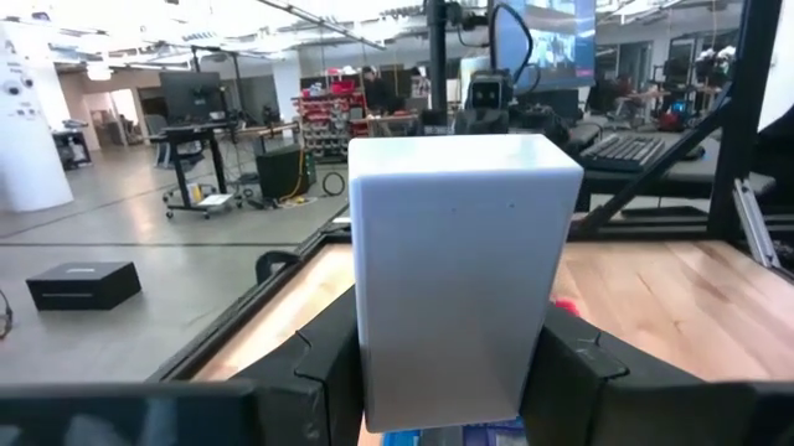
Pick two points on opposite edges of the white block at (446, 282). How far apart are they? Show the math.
Actual span: about 3.4 cm
Edge pixels: (356, 285), (552, 279)
Apparent span = sqrt((552 - 356)^2 + (285 - 279)^2) = 196 px
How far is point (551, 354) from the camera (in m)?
0.074
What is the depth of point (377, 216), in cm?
6.1
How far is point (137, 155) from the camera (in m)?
5.439
